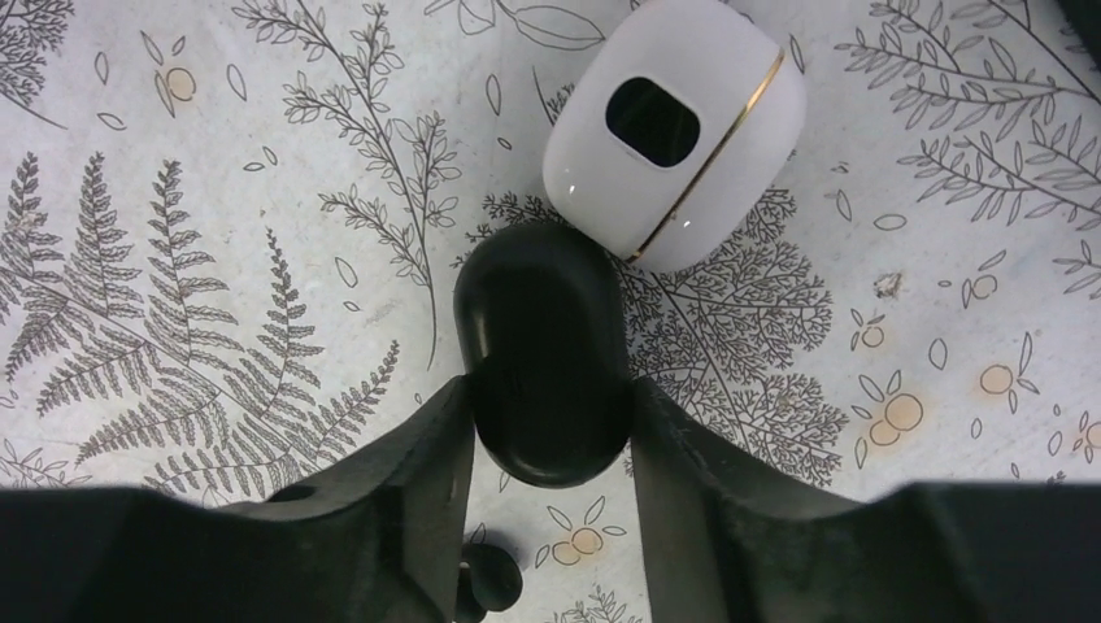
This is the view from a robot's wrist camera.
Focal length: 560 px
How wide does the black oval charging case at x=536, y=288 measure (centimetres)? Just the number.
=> 4
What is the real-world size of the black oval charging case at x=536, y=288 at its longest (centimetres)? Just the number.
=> 6
